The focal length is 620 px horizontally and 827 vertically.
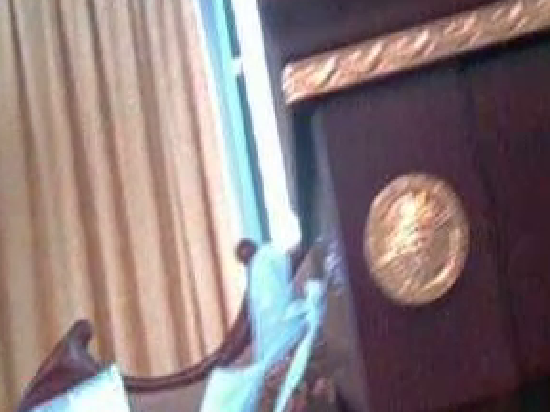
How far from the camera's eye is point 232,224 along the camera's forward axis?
2.515 meters

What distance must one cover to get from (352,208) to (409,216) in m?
0.026

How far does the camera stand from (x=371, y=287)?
0.279m

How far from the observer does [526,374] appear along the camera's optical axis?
0.275 m

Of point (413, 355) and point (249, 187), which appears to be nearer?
point (413, 355)

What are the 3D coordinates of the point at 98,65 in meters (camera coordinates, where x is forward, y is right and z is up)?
(2.666, -0.754, 0.446)

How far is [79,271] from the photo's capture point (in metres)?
2.585

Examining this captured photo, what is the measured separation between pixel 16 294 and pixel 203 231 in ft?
2.691

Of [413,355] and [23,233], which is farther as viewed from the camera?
[23,233]

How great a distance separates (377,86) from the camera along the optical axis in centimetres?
29.0

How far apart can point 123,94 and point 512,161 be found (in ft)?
8.187

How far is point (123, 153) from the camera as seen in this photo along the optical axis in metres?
2.614

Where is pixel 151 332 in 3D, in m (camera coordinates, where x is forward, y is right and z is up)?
(2.544, -0.506, -0.395)

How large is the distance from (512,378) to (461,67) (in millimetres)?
109

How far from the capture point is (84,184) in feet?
8.579

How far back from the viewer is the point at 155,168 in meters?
2.592

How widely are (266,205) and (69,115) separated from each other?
887mm

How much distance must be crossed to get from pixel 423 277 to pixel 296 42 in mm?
99

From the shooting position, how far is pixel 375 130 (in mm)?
287

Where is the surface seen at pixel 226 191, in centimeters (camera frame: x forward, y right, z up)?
(254.8, -19.8, 4.0)

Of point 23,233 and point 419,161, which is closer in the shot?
point 419,161
